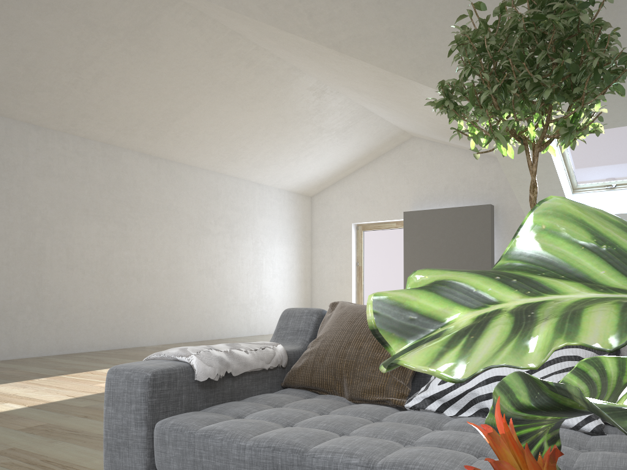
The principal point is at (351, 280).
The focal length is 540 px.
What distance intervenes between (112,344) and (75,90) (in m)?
3.23

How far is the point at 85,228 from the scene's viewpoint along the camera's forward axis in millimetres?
7018

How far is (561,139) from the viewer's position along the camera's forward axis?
2070mm

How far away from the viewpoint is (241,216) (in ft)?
31.2

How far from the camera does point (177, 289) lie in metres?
8.28

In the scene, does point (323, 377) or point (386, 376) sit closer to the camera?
point (386, 376)

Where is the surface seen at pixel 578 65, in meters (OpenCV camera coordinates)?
(0.78, -0.74, 1.87)

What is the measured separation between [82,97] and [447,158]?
598cm

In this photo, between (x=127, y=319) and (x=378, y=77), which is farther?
(x=127, y=319)

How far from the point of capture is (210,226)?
8883 millimetres

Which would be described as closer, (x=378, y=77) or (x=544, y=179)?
(x=378, y=77)

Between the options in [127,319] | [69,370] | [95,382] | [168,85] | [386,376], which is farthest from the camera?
[127,319]

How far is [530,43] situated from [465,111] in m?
0.53

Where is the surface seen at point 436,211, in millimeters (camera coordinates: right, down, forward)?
(1506, -1206, 9541)

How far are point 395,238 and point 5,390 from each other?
7425 millimetres

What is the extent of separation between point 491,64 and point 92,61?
523 cm

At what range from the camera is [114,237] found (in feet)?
24.2

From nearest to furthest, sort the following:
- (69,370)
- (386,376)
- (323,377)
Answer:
(386,376) → (323,377) → (69,370)

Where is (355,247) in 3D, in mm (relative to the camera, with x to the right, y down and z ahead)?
(87, -653, 10910)

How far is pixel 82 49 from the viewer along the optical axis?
5.63 metres

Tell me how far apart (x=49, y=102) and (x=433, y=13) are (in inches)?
174

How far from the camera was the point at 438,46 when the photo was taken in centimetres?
511

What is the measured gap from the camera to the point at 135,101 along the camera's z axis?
668 cm
